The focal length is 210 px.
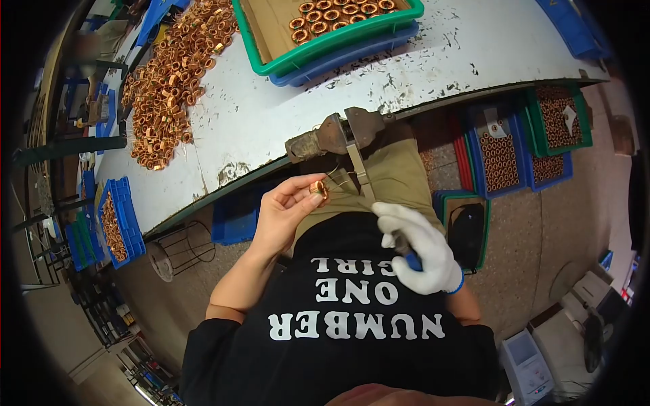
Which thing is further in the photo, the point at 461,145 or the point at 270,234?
the point at 461,145

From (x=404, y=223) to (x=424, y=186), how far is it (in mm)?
317

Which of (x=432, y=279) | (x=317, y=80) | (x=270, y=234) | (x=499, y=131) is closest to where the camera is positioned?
(x=432, y=279)

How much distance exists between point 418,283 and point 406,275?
0.020 m

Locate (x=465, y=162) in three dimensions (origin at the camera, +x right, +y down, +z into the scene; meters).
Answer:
(0.618, -0.186, 0.781)

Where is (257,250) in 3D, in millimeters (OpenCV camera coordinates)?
(-97, 64, 266)

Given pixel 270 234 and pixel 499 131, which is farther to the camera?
pixel 499 131

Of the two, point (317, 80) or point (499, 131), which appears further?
point (499, 131)

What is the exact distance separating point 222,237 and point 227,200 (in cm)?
22.3

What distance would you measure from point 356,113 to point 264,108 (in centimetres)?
20.3

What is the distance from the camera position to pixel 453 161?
90.3cm

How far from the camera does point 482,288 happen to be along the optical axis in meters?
1.003

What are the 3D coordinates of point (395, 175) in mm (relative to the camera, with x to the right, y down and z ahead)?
(159, -67, 481)

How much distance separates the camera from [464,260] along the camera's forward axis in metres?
0.803

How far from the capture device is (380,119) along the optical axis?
0.245 m

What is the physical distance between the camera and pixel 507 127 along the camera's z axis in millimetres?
590

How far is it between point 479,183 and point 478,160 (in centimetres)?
10.2

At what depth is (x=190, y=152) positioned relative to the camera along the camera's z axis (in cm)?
40.6

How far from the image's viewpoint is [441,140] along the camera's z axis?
3.213 feet

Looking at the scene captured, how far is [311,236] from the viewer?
0.490 m

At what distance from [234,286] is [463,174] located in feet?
3.300

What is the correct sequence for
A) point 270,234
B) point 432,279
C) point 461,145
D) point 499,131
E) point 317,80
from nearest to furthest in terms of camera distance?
point 432,279, point 270,234, point 317,80, point 499,131, point 461,145

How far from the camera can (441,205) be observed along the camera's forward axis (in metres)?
0.818
